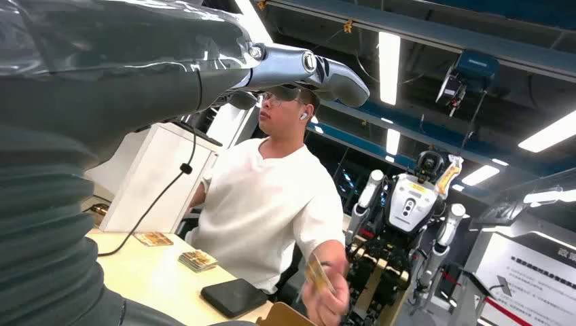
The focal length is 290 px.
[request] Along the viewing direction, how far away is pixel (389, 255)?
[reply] Around 217.5 cm.
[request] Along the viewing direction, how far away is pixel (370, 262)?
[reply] Around 219.5 cm.
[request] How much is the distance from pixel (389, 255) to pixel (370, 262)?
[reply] Around 14.9 cm.
